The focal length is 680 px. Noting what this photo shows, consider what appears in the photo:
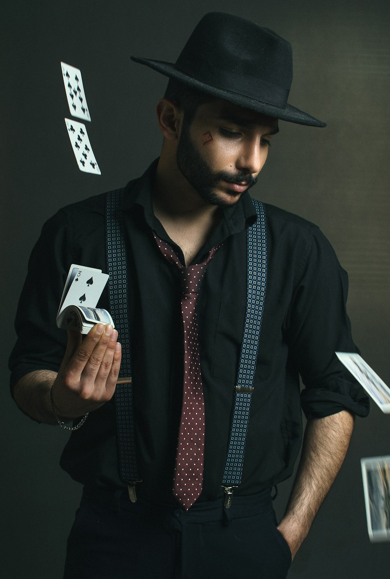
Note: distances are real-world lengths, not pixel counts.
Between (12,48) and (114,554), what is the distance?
6.72ft

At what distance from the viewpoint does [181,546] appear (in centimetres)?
160

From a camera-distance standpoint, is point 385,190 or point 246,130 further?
point 385,190

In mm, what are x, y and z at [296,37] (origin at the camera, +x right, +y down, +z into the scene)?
(420, -1040, 2803)

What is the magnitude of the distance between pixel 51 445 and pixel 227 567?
4.76 ft

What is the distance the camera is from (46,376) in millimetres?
1643

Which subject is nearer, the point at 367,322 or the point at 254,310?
the point at 254,310

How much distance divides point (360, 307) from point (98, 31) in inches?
62.2

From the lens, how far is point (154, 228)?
5.66ft

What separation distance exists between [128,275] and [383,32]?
180cm

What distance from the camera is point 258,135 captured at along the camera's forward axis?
1637mm

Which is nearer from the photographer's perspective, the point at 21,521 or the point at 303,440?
the point at 303,440

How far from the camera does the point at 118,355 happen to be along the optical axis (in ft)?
4.45

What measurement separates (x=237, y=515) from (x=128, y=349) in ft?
1.60

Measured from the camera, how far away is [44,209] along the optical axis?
111 inches

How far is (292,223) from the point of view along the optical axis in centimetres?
181

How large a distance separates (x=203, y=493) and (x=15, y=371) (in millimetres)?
561

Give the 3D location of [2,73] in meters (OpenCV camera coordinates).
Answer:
(-0.79, -0.88, 2.78)

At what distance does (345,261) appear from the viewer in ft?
9.38

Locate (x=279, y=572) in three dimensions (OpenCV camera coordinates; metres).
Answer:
(0.22, 0.72, 1.73)

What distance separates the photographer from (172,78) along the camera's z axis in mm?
1739
